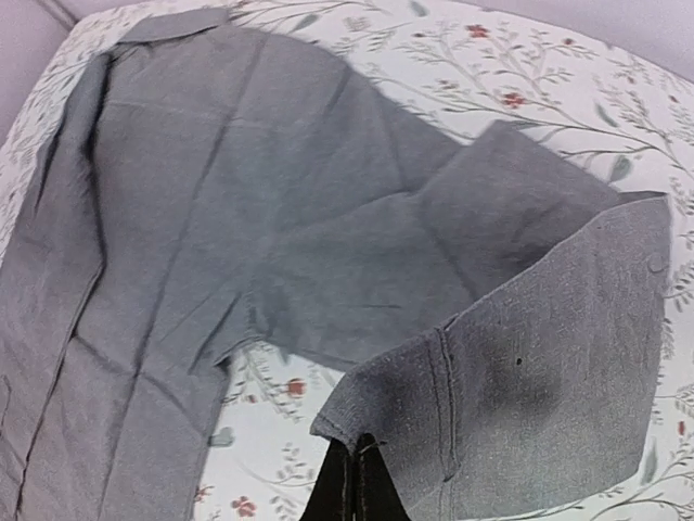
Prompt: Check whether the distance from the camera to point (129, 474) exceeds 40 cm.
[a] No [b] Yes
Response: [a]

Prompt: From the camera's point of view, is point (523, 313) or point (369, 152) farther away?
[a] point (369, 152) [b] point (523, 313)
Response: [a]

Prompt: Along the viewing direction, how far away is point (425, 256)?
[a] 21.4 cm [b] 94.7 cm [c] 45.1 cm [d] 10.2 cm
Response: [a]

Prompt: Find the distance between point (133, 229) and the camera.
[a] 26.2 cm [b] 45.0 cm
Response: [a]

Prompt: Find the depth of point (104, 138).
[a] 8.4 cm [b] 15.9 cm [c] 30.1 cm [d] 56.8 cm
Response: [c]

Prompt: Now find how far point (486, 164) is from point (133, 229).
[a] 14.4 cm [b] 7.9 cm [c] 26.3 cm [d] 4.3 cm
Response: [c]

